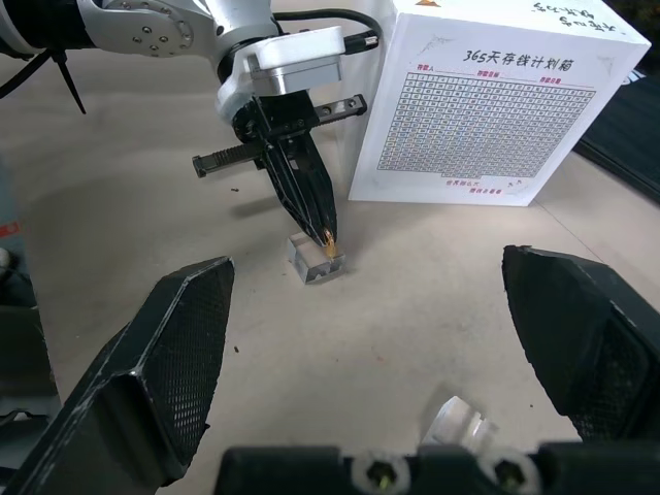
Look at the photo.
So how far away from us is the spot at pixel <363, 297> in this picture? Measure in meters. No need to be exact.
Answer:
0.28m.
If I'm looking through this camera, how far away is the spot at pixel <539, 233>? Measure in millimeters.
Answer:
351mm.
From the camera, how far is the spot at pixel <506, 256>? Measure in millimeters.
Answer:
98mm.
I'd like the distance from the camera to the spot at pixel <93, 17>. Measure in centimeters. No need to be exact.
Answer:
26cm.
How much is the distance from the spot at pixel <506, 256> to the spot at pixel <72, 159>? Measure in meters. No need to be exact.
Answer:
0.33m.
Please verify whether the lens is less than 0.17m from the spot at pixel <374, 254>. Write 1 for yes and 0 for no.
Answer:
0
